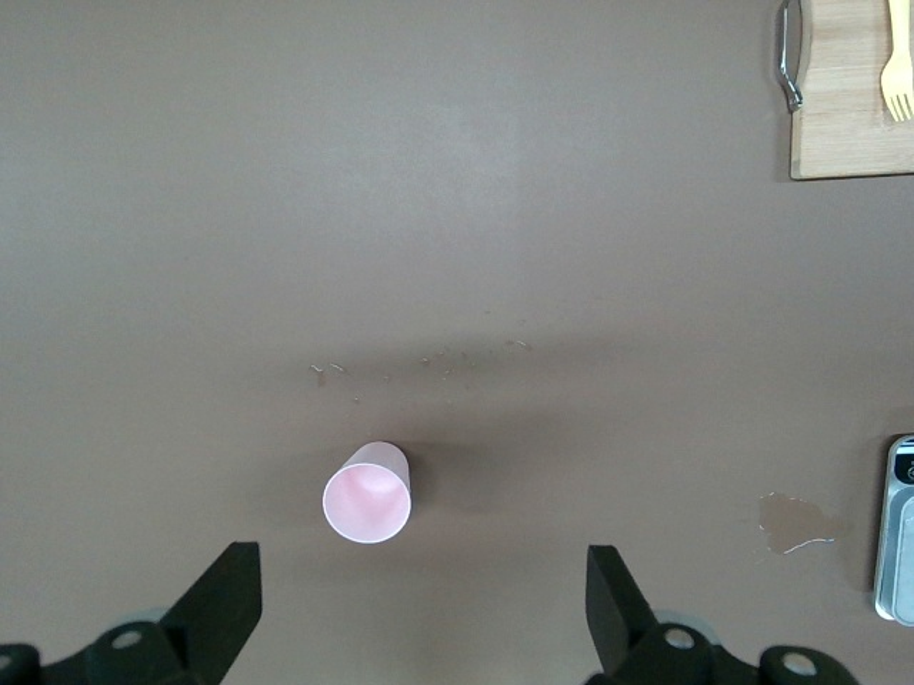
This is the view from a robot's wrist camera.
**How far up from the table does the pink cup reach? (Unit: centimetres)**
7.5 centimetres

